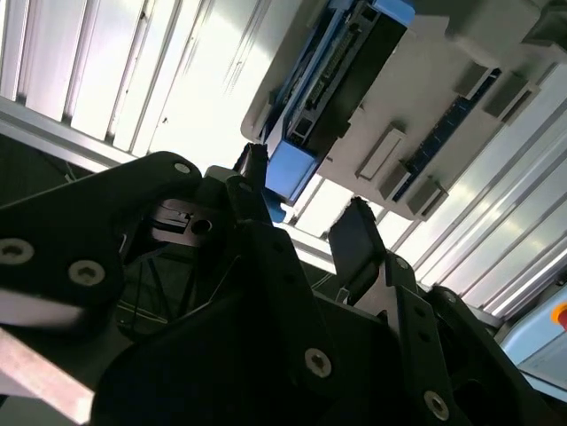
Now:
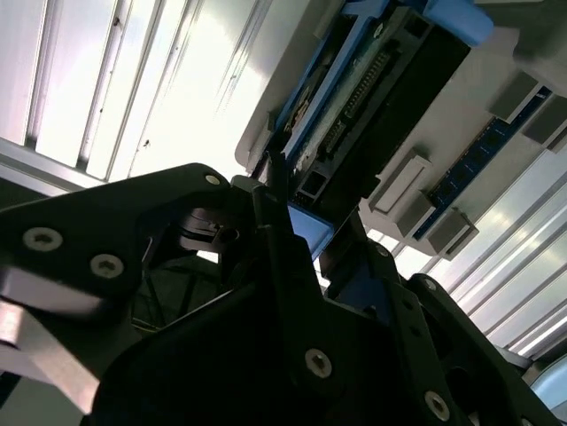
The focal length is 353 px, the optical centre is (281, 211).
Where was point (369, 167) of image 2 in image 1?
[342, 111]
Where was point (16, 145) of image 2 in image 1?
[55, 121]
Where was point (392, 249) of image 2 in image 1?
[377, 216]
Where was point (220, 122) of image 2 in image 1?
[228, 101]
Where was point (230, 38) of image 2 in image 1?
[237, 30]
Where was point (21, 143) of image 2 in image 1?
[59, 120]
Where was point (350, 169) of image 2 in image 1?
[328, 115]
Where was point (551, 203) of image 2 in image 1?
[513, 173]
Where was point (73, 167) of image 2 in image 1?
[103, 140]
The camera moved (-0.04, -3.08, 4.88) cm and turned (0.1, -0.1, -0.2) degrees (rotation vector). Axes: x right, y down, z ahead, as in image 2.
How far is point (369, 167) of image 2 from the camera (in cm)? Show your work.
Same point in image 1: (342, 111)
Lens distortion: small
Corrected for the turn = (342, 111) rotated by (-0.1, 0.1, 0.2) degrees = (343, 112)
Shift in y = 112 - 167 = -55 px
Pixels from centre = 112 - 211 = -99 px
Depth = (focal length * move down - pixels from centre * move ahead) / shift = (353 * (-3.08) - (-99) * 4.88) / (-55) = (-1087.24 - (-483.12)) / (-55) = -604.12 / (-55) = 11.0 cm
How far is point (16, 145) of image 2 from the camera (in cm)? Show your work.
Same point in image 1: (55, 121)
Lens distortion: small
Corrected for the turn = (55, 121) rotated by (-0.1, 0.1, 0.2) degrees = (56, 121)
Shift in x = 56 - 16 = 40 px
Pixels from centre = 56 - 281 = -225 px
Depth = (focal length * move right - pixels from centre * move ahead) / shift = (353 * (-0.04) - (-225) * 4.88) / 40 = (-14.12 - (-1098)) / 40 = 1083.88 / 40 = 27.1 cm
